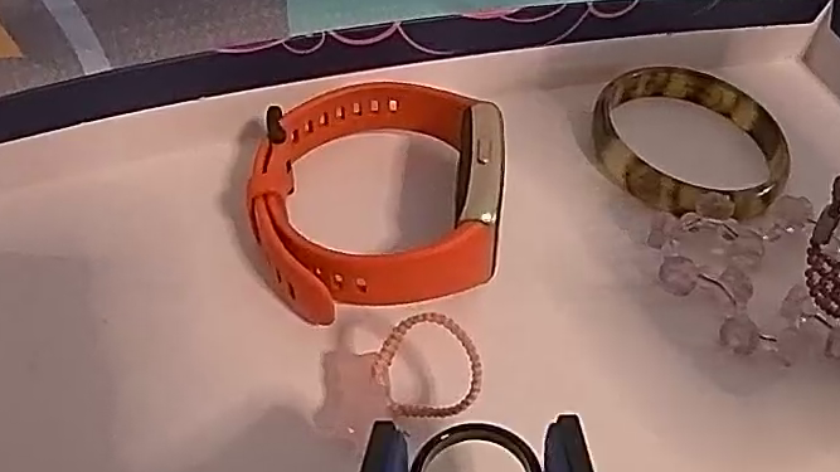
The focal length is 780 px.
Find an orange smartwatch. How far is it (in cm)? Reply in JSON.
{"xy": [320, 280], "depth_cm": 16.1}
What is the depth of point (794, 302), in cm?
18.9
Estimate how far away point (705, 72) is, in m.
0.254
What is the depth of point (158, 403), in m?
0.153
